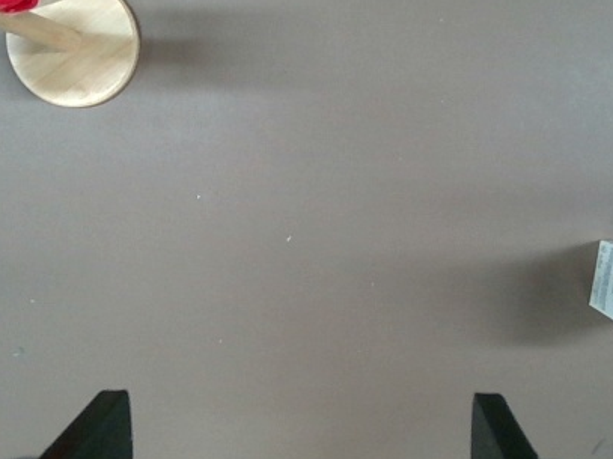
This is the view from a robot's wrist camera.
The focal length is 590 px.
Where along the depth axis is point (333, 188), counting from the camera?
That's 59.0 centimetres.

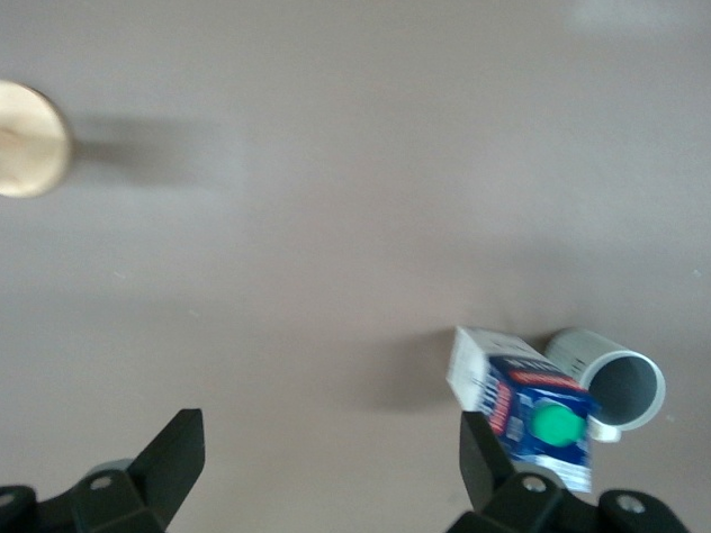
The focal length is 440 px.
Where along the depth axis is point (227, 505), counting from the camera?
That's 56.2 centimetres.

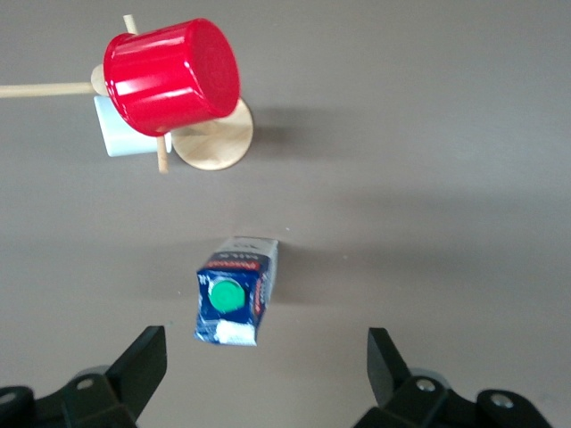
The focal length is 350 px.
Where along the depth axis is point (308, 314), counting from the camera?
That's 56.1 centimetres.

